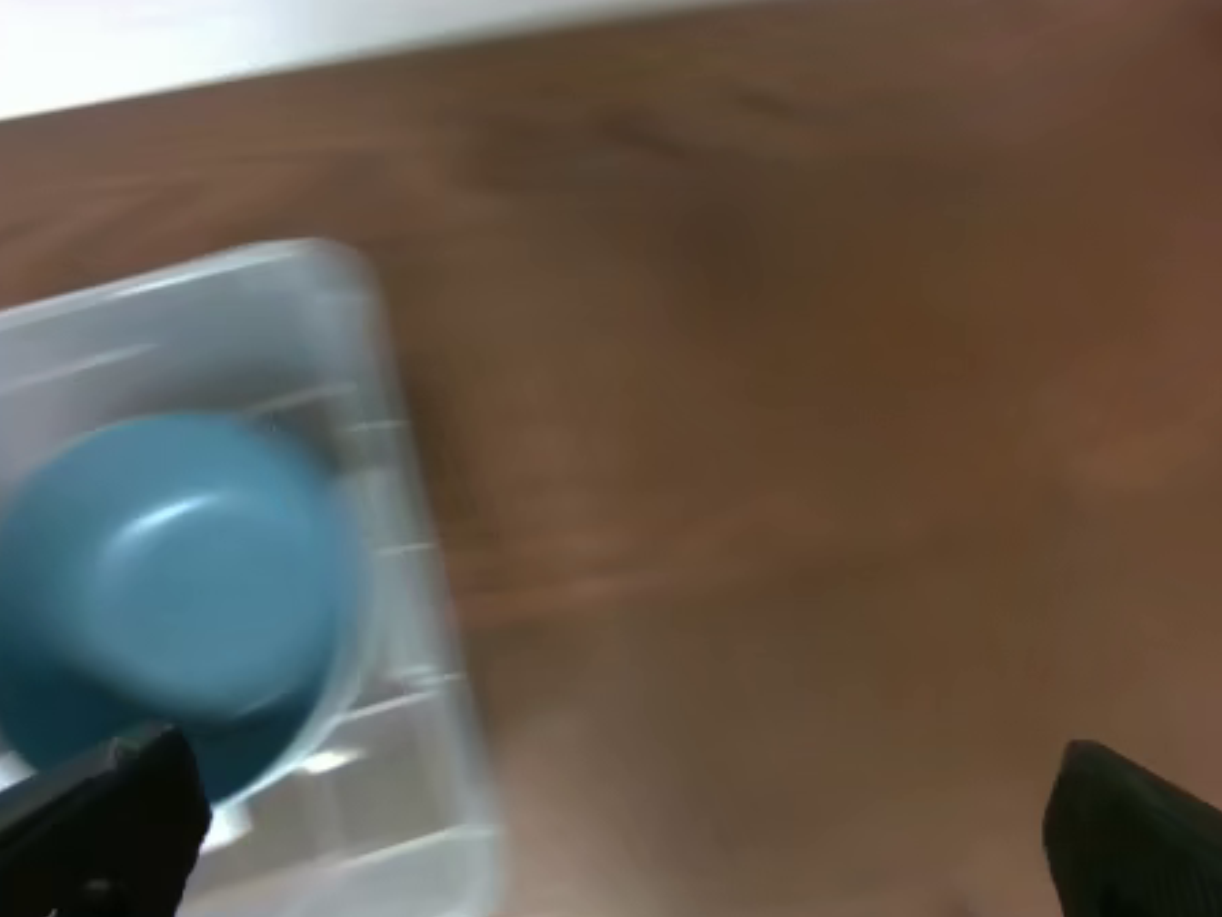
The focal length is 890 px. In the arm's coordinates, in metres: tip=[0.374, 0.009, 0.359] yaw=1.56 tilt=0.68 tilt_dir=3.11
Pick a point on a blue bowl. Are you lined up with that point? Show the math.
Blue bowl: pixel (167, 571)
Where the gripper would land if lowered straight down: (598, 729)
Error right in the picture ≈ -0.212 m
Error up in the picture ≈ 0.073 m
Picture right, in the arm's axes = (cos(yaw), sin(yaw)) = (cos(1.56), sin(1.56)) = (0.011, 1.000)
Picture up, in the arm's axes = (-sin(yaw), cos(yaw)) = (-1.000, 0.011)
Move = error right × picture right + error up × picture up = -0.212 × (0.011, 1.000) + 0.073 × (-1.000, 0.011) = (-0.075, -0.211) m
Goal = tip + move = (0.374, 0.009) + (-0.075, -0.211) = (0.299, -0.202) m
Distance to move = √((-0.075)² + (-0.211)²) = 0.224 m
Lined up (within 0.02 m)? 0.224 ≥ 0.02, so no
